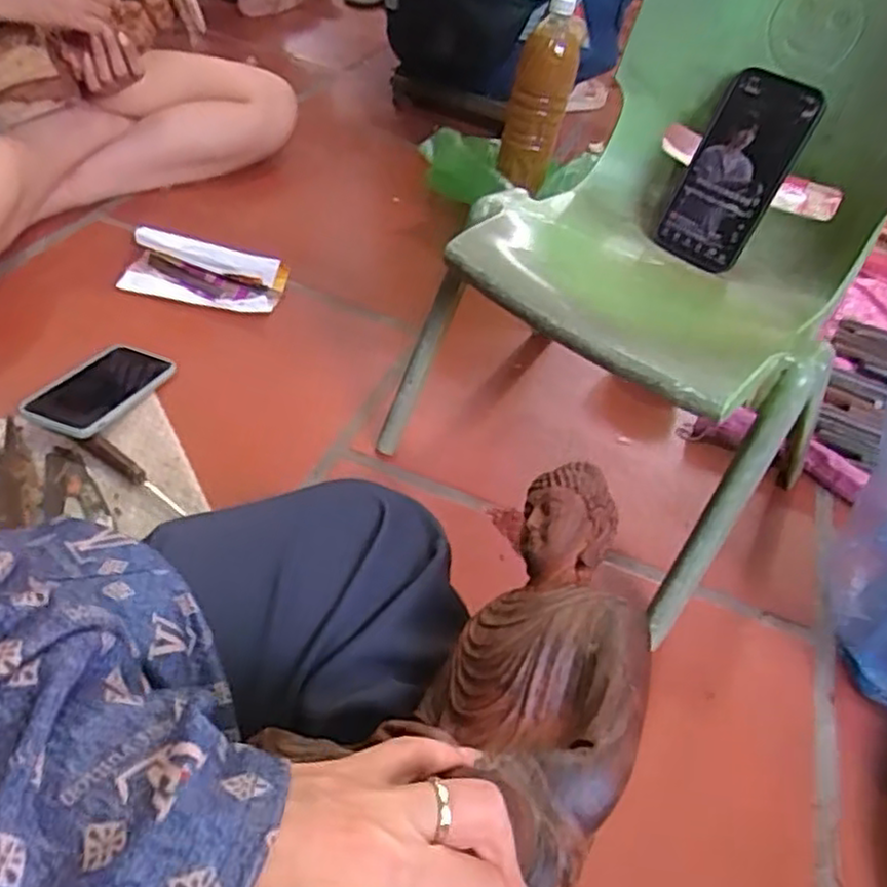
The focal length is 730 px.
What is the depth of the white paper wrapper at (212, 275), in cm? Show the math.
Edges: (136, 259), (282, 294)
Physical size across the line of sight ≈ 19.5 cm
Apparent size = √((282 - 136)² + (294 - 259)²) = 150 px
Distance = focal length × physical size / apparent size = 730 × 19.5 / 150 = 94.9 cm
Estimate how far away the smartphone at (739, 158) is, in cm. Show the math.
Edges: (788, 77), (692, 265)
Physical size across the line of sight ≈ 18.5 cm
Apparent size = √((788 - 692)² + (265 - 77)²) = 211 px
Distance = focal length × physical size / apparent size = 730 × 18.5 / 211 = 64.0 cm
